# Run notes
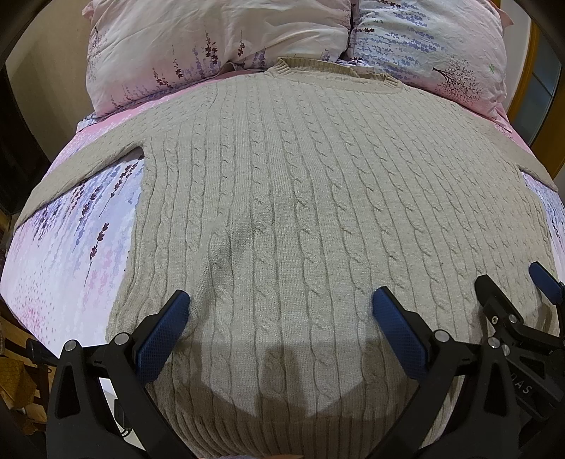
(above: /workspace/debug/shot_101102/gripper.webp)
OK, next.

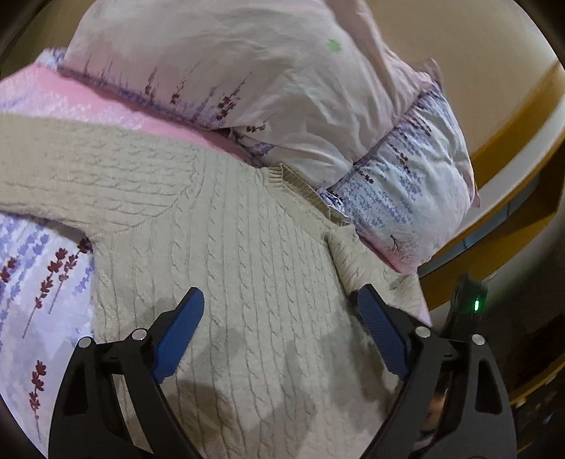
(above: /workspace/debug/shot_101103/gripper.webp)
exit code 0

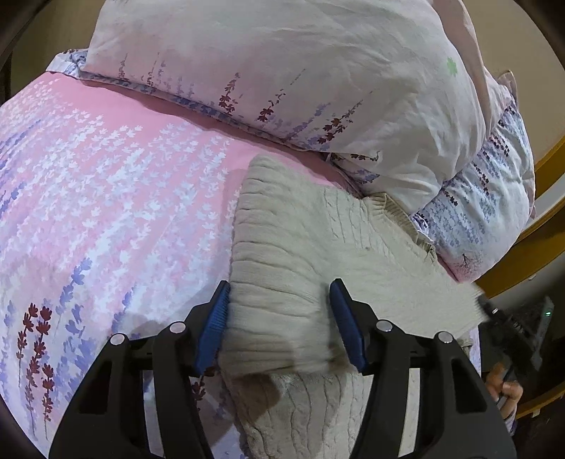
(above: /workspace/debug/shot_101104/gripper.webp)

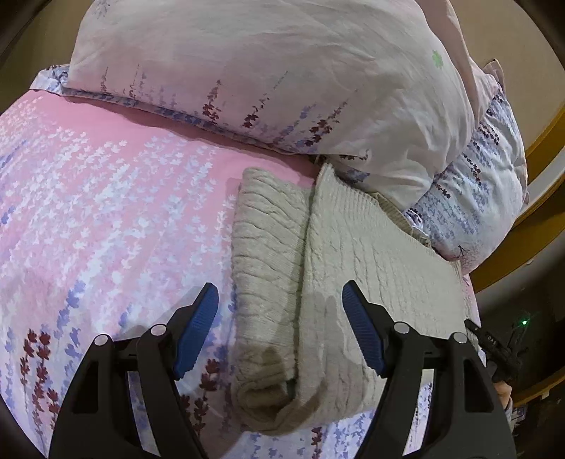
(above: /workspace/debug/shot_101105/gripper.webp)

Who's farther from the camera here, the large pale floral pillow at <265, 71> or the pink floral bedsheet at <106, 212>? the large pale floral pillow
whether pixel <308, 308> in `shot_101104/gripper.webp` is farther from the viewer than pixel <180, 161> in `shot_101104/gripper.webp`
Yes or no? no
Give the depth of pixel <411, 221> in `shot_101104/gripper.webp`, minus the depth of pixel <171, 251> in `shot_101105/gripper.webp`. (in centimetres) 16.2 centimetres
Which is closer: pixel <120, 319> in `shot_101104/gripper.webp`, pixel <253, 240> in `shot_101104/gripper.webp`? pixel <120, 319> in `shot_101104/gripper.webp`
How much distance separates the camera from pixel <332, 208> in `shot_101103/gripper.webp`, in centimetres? around 35.1 centimetres
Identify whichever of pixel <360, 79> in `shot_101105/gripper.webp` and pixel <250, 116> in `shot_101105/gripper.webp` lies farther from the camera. pixel <250, 116> in `shot_101105/gripper.webp`
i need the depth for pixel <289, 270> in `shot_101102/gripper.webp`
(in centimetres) around 11.5 centimetres
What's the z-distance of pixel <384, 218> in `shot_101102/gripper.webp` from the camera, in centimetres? around 13.0 centimetres
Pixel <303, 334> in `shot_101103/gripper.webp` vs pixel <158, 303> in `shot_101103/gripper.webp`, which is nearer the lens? pixel <158, 303> in `shot_101103/gripper.webp`
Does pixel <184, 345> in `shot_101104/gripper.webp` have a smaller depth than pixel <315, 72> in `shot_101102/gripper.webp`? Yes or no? yes
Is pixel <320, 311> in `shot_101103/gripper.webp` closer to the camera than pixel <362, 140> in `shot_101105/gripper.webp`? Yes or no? no
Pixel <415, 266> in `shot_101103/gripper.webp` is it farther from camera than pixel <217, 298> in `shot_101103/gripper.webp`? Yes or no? yes
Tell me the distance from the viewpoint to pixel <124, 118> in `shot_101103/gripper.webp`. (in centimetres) around 17.1 centimetres
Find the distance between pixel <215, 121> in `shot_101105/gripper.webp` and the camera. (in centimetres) around 17.2 centimetres
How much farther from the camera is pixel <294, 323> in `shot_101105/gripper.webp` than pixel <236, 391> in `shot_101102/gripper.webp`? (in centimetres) 3.8 centimetres
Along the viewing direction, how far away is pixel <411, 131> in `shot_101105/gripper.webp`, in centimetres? around 16.8 centimetres
